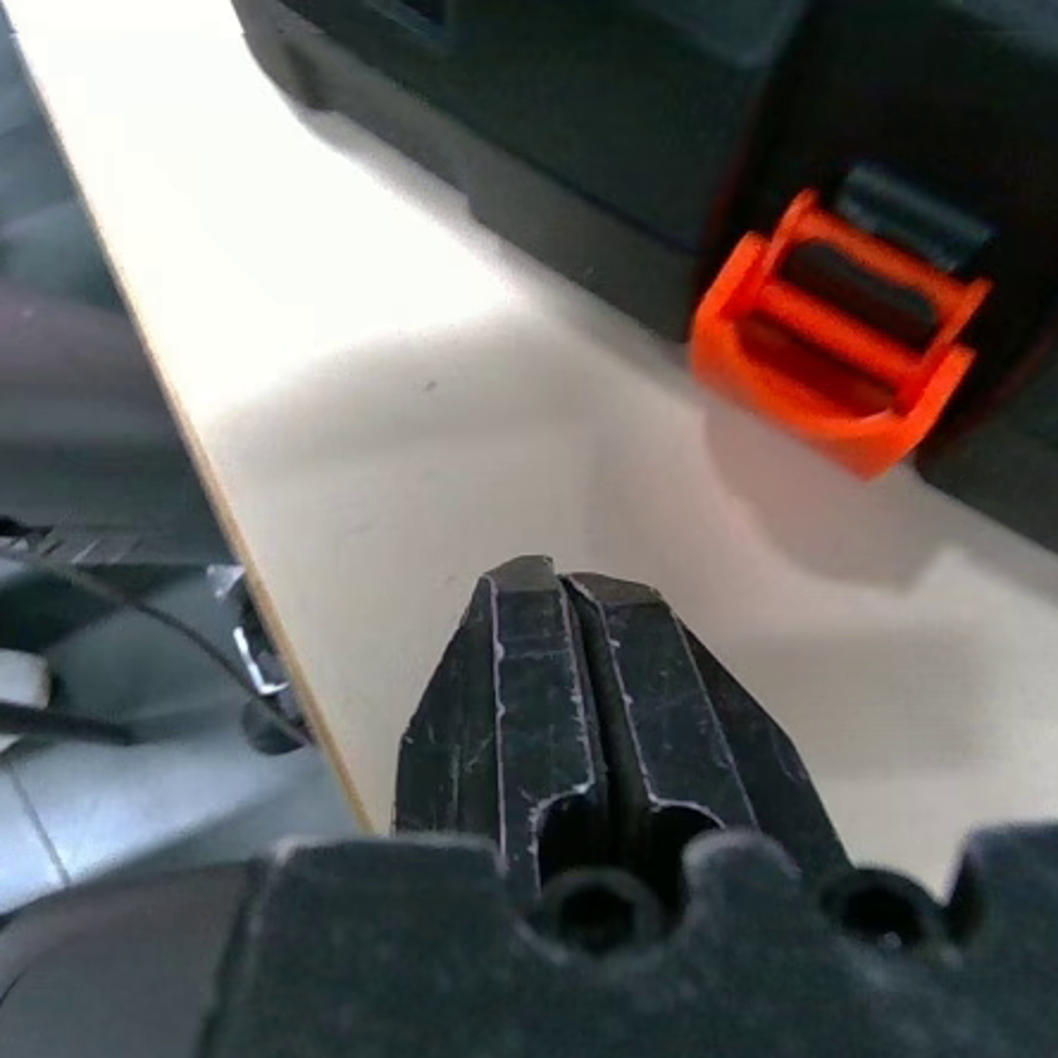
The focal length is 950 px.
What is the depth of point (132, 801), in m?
0.943
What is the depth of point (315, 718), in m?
0.134
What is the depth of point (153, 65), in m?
0.176
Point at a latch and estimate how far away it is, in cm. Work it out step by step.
Pixel: (839, 346)
Endpoints: (725, 262), (951, 395)
Size in the image = √((951 − 725)² + (395 − 262)²) = 262 px
Real size ≈ 2.9 cm
Distance = focal length × real size ÷ size in the image = 950 × 2.9 ÷ 262 = 10.5 cm
